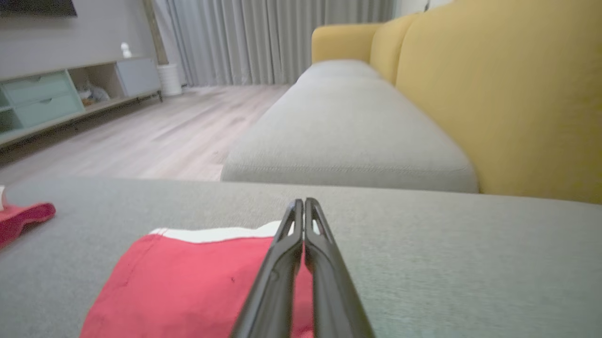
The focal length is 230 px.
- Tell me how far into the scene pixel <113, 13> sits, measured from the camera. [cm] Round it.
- 229 cm
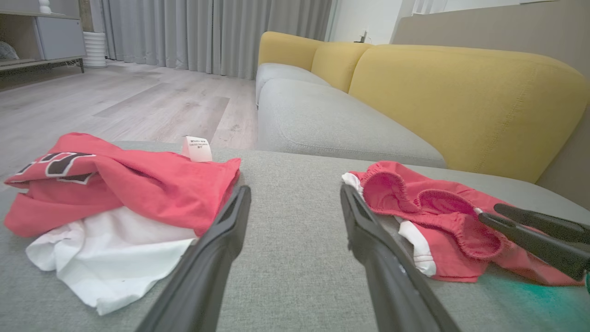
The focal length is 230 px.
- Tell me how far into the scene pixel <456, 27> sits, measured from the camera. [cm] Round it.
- 112 cm
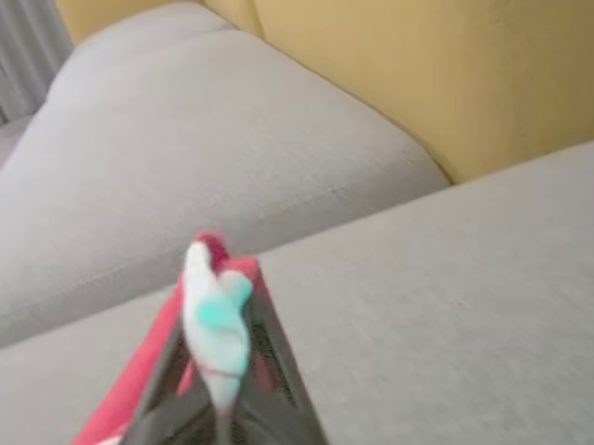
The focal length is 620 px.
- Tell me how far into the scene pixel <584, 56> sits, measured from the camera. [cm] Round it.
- 52 cm
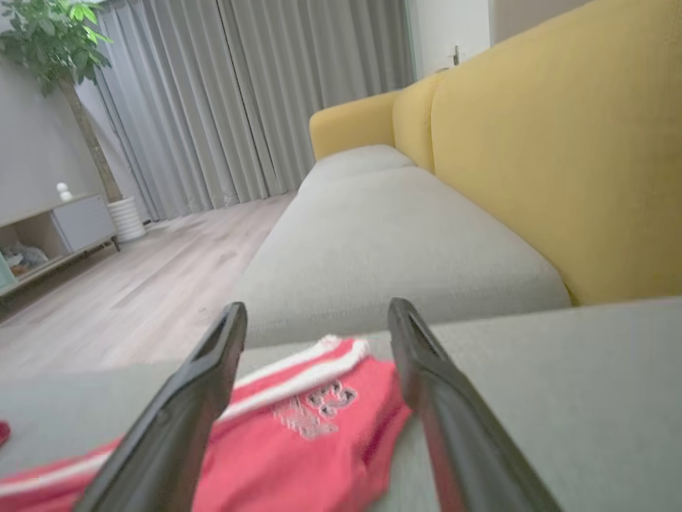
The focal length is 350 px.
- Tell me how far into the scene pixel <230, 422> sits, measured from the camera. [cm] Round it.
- 25 cm
